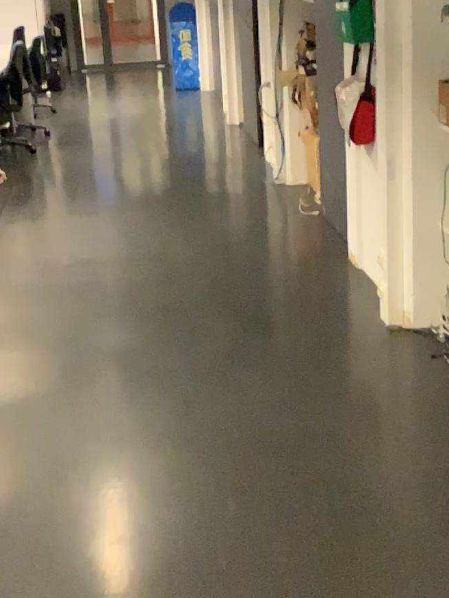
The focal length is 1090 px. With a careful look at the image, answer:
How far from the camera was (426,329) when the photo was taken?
436 centimetres

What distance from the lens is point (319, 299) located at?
486 cm

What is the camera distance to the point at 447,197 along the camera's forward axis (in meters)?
4.11

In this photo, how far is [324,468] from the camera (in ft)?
11.0

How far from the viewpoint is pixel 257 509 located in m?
3.12

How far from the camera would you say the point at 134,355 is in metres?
4.36

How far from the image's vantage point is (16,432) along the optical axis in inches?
147

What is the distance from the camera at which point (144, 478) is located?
335 centimetres

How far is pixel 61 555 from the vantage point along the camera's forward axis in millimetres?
2935
